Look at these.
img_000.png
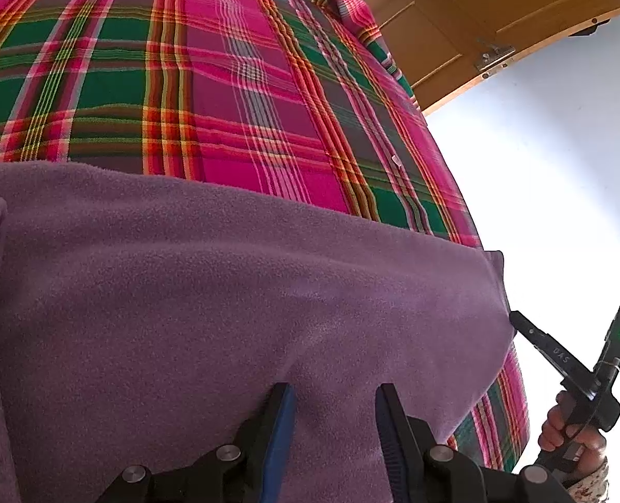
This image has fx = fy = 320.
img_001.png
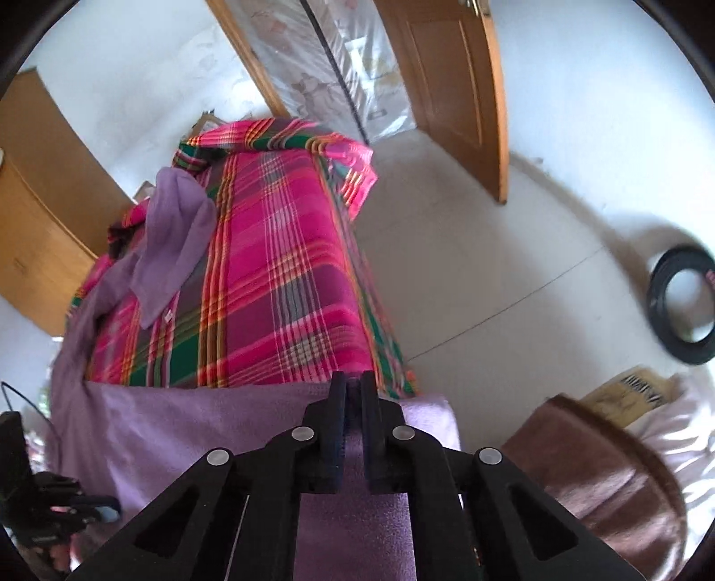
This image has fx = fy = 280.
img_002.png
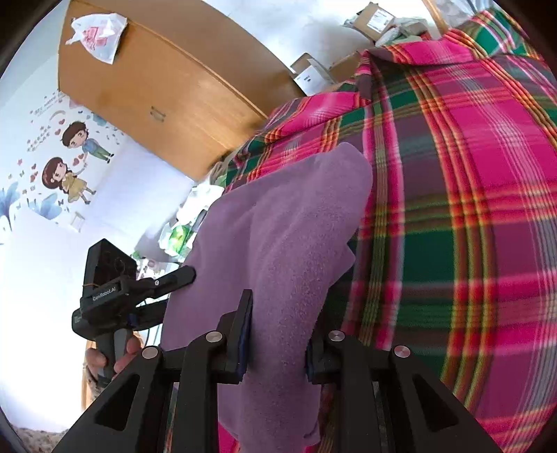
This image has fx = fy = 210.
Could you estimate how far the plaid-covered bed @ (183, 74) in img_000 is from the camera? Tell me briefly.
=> About 168 millimetres.
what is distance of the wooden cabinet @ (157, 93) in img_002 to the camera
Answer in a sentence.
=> It's roughly 728 millimetres from the lens.
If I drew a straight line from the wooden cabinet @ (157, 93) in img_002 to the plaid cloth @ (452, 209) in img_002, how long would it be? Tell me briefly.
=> Straight line: 1146 millimetres.
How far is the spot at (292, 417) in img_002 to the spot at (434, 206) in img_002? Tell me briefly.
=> Best guess: 161 millimetres.
